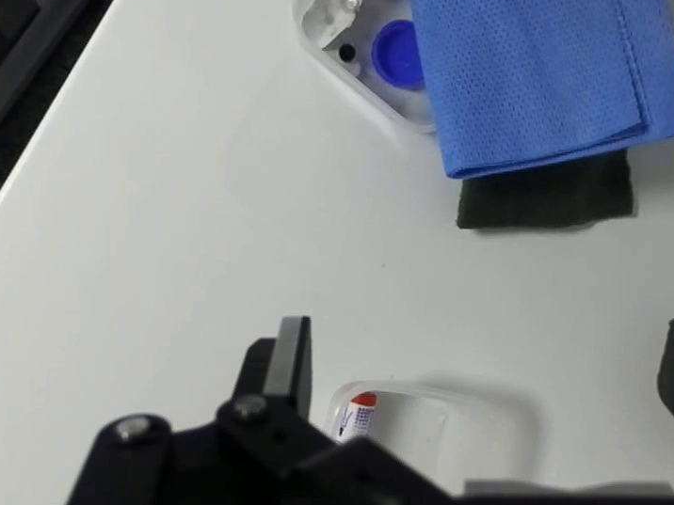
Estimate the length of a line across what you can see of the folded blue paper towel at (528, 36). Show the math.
Real span: about 13.2 cm
Edge pixels: (418, 55), (671, 12)
Span in pixels = sqrt((671 - 418)^2 + (55 - 12)^2) = 257 px
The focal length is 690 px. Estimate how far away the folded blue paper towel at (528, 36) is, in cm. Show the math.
Distance = focal length * real span / span in pixels = 690 * 13.2 / 257 = 35.4 cm
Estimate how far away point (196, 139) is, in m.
0.39
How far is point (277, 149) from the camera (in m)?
0.40
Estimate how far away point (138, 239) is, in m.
0.38
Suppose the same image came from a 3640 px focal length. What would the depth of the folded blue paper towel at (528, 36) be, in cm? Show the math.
Distance = focal length * real span / span in pixels = 3640 * 13.2 / 257 = 187.0 cm
